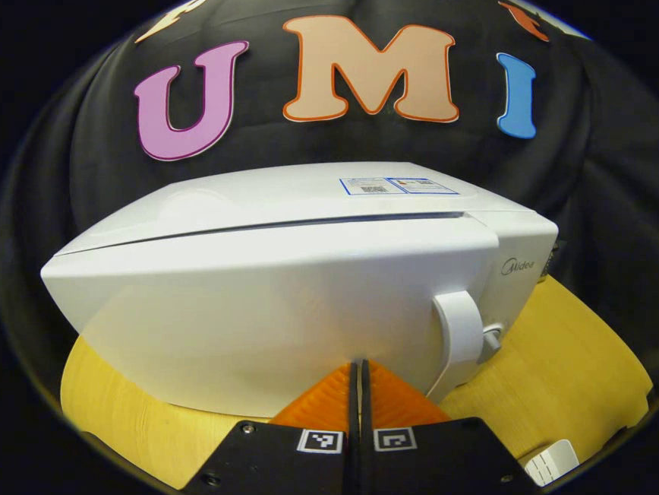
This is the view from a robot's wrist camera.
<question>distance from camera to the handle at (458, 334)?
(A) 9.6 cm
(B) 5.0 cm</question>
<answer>(A) 9.6 cm</answer>
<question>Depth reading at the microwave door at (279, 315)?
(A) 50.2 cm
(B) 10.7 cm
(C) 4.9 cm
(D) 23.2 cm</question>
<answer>(B) 10.7 cm</answer>
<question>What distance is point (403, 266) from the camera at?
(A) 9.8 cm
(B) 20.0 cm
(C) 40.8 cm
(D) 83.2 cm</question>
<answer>(A) 9.8 cm</answer>
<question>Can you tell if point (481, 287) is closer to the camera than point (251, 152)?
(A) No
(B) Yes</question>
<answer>(B) Yes</answer>
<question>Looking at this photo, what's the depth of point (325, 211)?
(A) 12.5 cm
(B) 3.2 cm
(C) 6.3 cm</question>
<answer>(A) 12.5 cm</answer>
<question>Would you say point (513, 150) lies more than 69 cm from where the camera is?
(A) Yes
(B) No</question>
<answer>(B) No</answer>
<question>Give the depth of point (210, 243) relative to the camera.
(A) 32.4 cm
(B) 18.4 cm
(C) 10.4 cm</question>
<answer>(C) 10.4 cm</answer>
